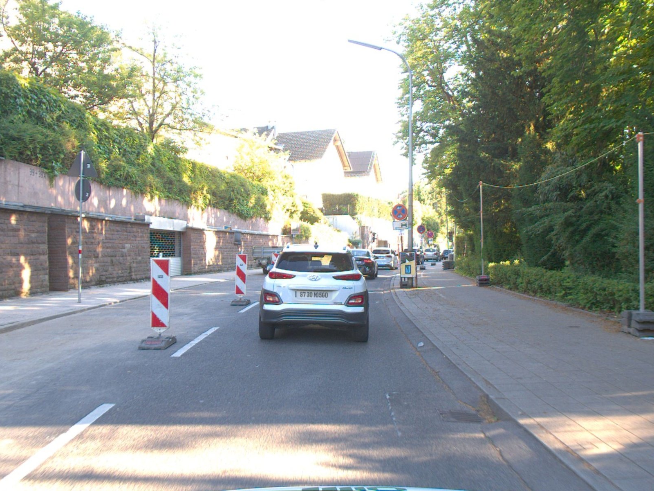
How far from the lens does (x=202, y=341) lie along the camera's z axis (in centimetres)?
1088

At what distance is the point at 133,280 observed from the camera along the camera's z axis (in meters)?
25.7

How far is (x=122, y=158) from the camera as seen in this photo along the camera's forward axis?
26.8m

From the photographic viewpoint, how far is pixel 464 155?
82.6 feet

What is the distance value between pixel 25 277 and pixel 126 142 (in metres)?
11.1

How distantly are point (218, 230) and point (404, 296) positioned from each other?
784 inches

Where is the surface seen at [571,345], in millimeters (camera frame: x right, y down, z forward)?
(3543, 1384, 9606)

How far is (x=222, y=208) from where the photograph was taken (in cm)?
4012

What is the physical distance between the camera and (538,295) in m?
17.6

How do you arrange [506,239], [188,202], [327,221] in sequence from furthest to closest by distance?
[327,221] → [188,202] → [506,239]

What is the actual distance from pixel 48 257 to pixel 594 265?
15.0m

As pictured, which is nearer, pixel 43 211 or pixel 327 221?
pixel 43 211

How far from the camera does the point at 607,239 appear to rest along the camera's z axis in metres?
17.2

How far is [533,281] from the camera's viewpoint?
1821 centimetres

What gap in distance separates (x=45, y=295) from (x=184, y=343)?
1002 centimetres

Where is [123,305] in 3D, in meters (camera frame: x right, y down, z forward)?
(-5.47, 1.53, 17.67)

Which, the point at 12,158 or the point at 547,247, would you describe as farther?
the point at 547,247

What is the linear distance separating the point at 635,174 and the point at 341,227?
6374cm

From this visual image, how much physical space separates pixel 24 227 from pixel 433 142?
3079cm

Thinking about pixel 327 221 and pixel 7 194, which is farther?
pixel 327 221

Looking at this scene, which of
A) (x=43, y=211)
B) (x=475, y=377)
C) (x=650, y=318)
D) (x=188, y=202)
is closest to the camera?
(x=475, y=377)

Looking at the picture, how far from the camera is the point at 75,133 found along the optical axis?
22243 mm

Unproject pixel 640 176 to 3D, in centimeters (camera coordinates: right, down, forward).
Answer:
(633, -132, 1340)
